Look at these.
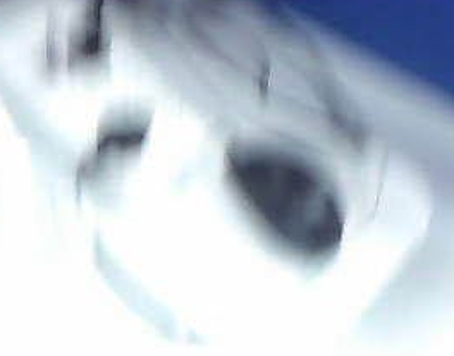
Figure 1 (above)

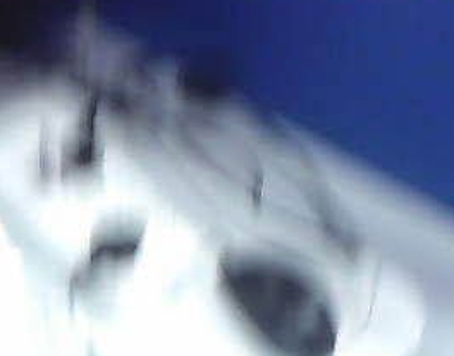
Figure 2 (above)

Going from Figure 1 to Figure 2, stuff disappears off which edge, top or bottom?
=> Bottom.
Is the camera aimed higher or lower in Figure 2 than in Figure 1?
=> Higher.
